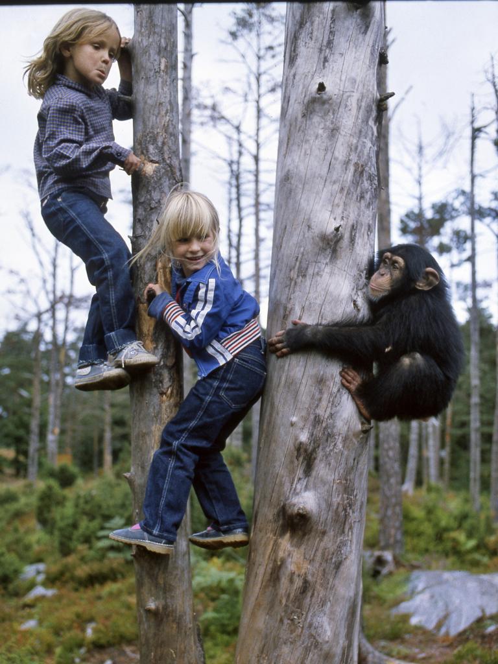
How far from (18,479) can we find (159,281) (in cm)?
3443

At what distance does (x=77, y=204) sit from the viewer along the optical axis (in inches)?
127

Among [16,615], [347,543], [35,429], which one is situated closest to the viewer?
[347,543]

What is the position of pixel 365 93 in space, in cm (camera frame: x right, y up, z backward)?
(58, 119, -292)

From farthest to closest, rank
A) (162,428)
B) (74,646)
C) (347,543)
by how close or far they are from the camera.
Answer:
(74,646) > (162,428) > (347,543)

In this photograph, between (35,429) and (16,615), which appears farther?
(35,429)

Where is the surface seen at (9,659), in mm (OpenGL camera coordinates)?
(-2154, -2941, -5281)

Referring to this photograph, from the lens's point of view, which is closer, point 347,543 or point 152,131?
point 347,543

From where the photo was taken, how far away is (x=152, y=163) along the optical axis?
332 centimetres

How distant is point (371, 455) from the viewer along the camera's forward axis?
43.5 ft

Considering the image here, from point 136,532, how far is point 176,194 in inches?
68.3

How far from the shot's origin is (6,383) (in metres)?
34.1

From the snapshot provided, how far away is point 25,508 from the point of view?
17.8 meters

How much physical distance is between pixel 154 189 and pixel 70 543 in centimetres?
892

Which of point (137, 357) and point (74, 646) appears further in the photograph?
point (74, 646)

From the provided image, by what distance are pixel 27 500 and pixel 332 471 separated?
1817 cm

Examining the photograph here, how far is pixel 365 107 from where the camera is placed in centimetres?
292

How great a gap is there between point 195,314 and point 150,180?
90 cm

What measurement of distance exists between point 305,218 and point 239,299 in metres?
0.56

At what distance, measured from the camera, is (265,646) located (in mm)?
2594

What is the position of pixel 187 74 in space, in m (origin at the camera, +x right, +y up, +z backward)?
(-1.20, 5.05, -11.53)

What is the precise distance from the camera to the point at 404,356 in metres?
3.16

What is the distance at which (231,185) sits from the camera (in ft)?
54.1
